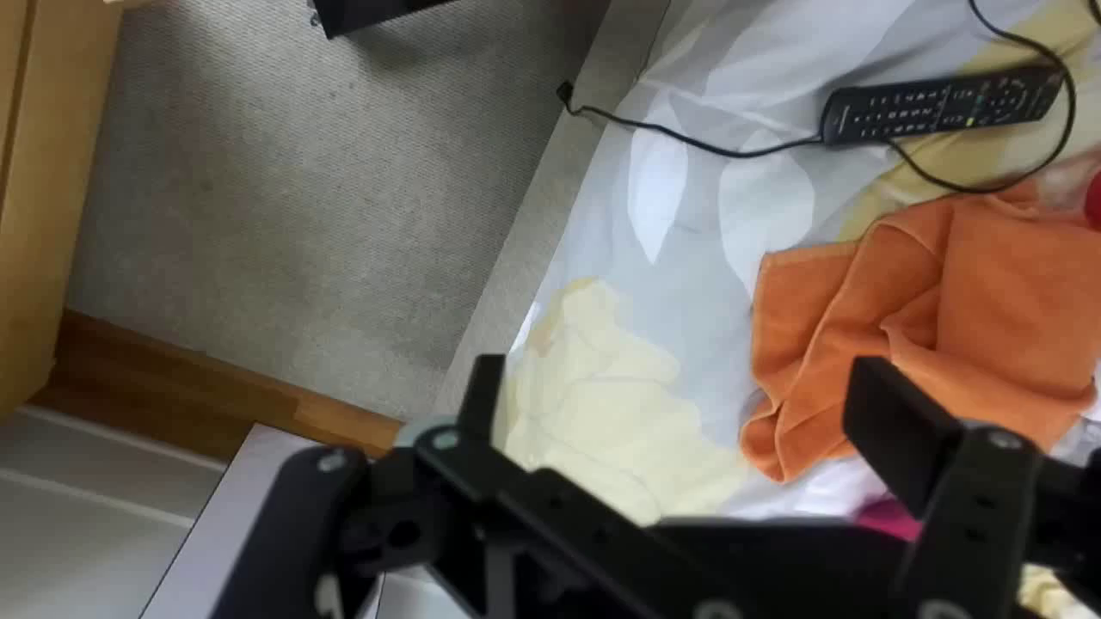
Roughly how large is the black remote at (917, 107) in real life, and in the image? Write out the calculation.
Real size ≈ 21.0 cm
Edges: (822, 119), (1058, 91)
Size in pixels = sqrt((1058 - 822)^2 + (119 - 91)^2) = 238 px
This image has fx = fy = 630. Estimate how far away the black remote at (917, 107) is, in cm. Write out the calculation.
Distance = focal length * real size / size in pixels = 630 * 21.0 / 238 = 55.6 cm
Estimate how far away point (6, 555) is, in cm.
95.3
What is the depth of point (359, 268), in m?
1.269
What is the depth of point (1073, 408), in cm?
56.1
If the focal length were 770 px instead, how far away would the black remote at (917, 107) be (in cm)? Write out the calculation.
Distance = focal length * real size / size in pixels = 770 * 21.0 / 238 = 67.9 cm
